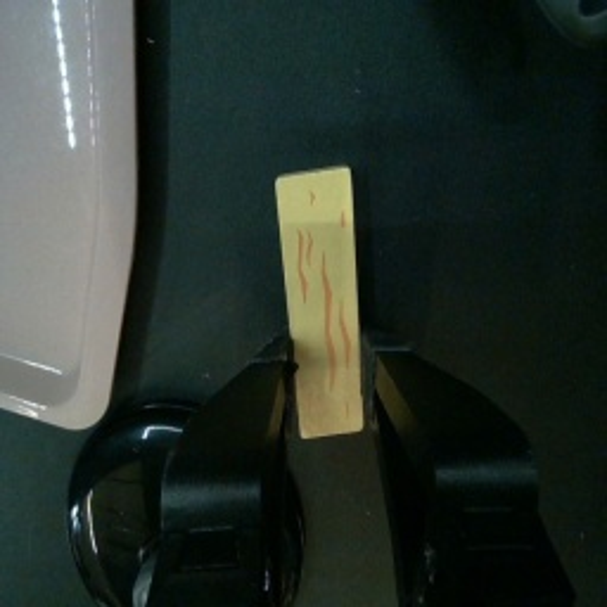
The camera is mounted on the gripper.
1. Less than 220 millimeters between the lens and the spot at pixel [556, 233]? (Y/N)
Y
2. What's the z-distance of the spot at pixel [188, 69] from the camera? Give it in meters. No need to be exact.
0.12 meters
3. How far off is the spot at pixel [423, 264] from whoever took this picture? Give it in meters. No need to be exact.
0.13 meters
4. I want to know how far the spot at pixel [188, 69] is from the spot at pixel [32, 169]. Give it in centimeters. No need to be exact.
7 centimeters
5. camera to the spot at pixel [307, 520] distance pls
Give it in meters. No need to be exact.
0.16 meters
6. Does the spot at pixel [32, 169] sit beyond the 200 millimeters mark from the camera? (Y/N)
N
